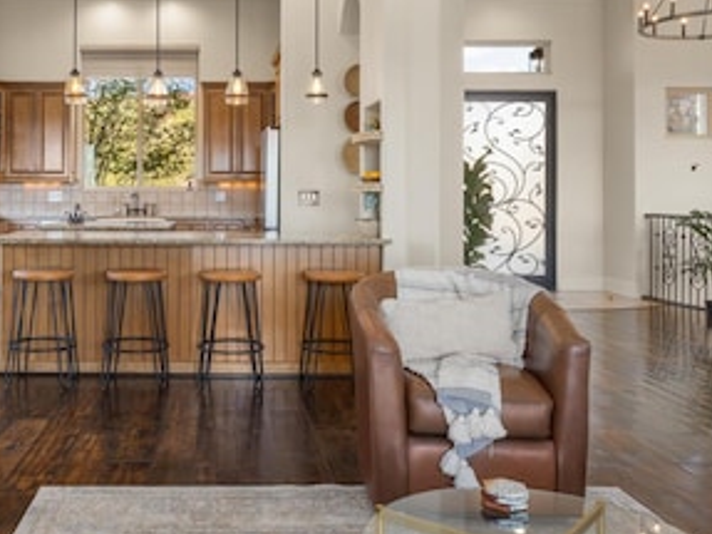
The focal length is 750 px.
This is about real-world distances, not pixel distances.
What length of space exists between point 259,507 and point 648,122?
24.9 feet

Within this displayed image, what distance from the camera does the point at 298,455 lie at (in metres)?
3.78

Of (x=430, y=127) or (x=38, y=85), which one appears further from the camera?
(x=38, y=85)

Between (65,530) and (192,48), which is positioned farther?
(192,48)

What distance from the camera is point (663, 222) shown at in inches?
362

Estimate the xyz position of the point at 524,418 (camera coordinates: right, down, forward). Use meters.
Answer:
(0.62, 0.57, 3.15)

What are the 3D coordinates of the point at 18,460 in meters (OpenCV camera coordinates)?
(-1.62, 0.93, 3.45)

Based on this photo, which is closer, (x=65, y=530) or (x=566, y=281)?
(x=65, y=530)

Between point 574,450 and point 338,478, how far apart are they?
100 cm

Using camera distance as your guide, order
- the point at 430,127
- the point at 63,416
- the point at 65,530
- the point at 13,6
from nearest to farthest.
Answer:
the point at 65,530 → the point at 63,416 → the point at 430,127 → the point at 13,6

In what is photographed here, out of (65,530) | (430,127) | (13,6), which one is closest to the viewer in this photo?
(65,530)

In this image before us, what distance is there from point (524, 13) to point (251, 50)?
340 centimetres

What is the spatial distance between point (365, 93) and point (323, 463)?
3.17 m

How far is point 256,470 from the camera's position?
11.6 feet

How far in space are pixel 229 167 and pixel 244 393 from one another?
4.91m

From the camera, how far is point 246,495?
323 centimetres

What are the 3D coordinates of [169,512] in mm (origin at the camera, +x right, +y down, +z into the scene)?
(-755, 971, 3001)

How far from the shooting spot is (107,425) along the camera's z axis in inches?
160

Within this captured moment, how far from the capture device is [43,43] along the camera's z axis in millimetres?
8911

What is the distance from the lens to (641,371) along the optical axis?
19.3ft

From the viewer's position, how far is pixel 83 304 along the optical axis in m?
5.15

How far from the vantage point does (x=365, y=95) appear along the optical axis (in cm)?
588

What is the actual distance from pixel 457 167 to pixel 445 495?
3.10 meters
